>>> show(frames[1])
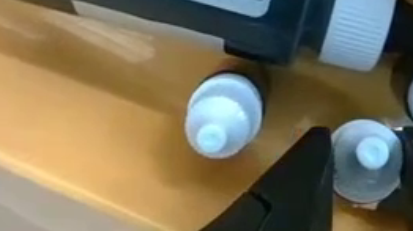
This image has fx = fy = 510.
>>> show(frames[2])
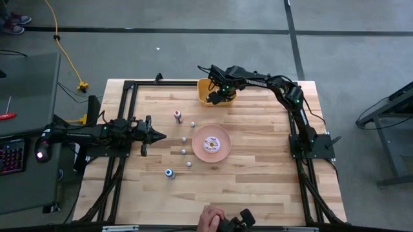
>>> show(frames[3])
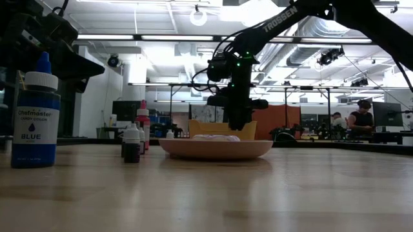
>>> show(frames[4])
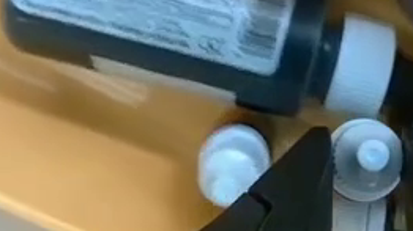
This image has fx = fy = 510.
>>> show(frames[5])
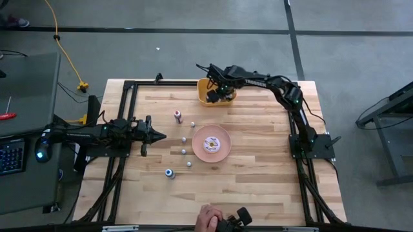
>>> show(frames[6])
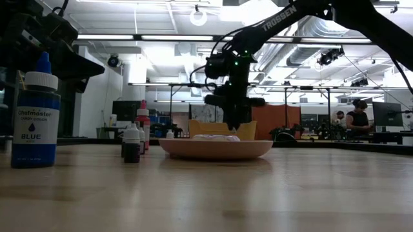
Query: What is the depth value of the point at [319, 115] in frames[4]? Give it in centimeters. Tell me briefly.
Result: I'd say 14.1 cm.
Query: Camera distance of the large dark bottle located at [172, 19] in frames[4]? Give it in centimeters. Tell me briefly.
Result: Somewhere near 12.3 cm.
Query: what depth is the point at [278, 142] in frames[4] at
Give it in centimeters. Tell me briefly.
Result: About 15.2 cm from the camera.
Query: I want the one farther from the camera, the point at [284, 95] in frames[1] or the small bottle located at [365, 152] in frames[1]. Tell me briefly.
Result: It would be the point at [284, 95] in frames[1].
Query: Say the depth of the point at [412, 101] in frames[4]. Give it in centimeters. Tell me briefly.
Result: 12.7 cm from the camera.
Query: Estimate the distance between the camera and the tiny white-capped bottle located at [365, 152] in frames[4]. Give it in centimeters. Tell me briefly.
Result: Looks like 9.8 cm.
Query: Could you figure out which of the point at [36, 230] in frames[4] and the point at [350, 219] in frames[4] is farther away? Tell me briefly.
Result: The point at [36, 230] in frames[4] is further.
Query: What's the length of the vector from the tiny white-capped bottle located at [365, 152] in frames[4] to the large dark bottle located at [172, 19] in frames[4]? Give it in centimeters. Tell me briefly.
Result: roughly 5.5 cm
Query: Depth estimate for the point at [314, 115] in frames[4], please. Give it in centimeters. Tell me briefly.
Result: Somewhere near 14.2 cm.
